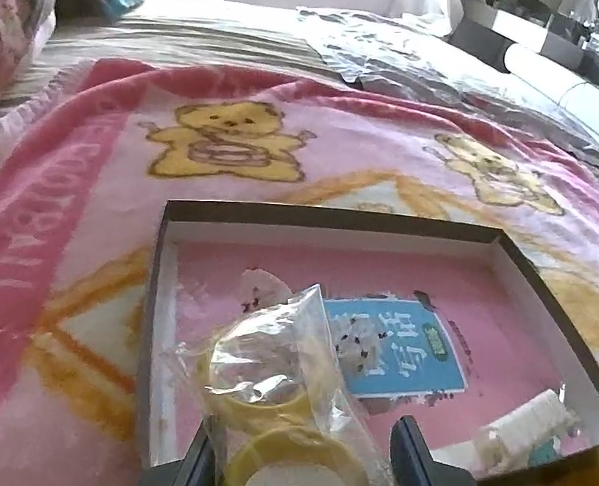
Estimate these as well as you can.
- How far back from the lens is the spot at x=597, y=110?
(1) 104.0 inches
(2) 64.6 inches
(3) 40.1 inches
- 2
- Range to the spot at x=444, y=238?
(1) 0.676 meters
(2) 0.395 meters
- 2
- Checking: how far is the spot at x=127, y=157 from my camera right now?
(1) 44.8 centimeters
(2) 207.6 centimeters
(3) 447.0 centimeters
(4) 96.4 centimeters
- 1
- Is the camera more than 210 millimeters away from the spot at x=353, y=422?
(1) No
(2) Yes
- 1
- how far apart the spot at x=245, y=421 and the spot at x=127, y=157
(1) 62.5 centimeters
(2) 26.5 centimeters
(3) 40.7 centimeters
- 3
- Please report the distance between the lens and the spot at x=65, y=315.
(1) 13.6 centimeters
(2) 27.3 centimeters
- 2
